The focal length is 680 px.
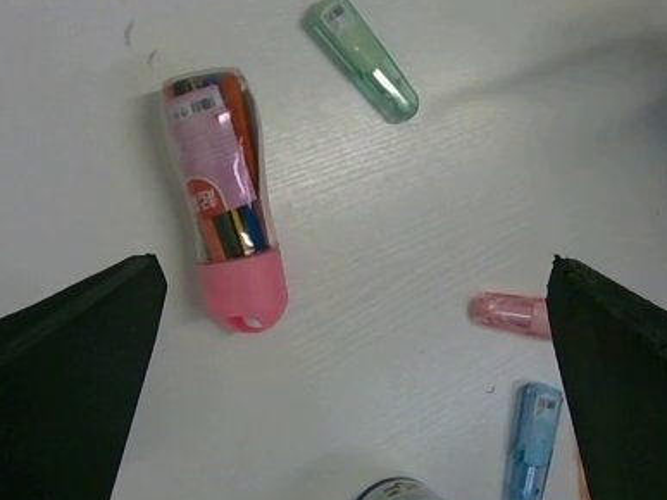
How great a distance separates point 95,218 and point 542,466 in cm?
30.3

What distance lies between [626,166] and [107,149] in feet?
1.10

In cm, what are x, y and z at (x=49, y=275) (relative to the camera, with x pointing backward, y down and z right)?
(-34.9, 1.2, -14.2)

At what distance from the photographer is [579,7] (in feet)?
1.44

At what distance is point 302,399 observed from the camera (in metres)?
0.39

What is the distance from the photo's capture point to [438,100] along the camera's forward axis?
1.343 feet

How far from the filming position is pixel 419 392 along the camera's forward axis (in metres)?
0.41

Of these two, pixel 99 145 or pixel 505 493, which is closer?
pixel 99 145

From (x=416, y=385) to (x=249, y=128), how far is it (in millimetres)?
184

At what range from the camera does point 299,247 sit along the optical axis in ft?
1.27

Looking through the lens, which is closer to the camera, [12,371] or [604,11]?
[12,371]

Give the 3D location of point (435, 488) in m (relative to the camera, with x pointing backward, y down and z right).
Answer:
(-0.417, 0.143, 0.062)

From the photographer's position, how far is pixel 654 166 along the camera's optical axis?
46.2 centimetres

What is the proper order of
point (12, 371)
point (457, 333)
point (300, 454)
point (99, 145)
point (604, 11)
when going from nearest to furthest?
point (12, 371), point (99, 145), point (300, 454), point (457, 333), point (604, 11)

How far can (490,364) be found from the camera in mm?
425

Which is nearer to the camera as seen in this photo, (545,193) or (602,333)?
(602,333)

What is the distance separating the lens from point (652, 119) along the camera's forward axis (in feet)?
1.51

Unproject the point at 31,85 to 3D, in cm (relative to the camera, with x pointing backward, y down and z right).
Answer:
(-34.2, -8.3, -15.1)

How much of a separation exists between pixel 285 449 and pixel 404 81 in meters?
0.22

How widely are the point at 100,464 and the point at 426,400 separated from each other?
30.8 cm

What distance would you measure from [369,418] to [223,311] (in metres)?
0.12

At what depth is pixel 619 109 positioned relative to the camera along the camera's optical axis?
1.479 feet

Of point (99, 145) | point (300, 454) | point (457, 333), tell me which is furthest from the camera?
point (457, 333)
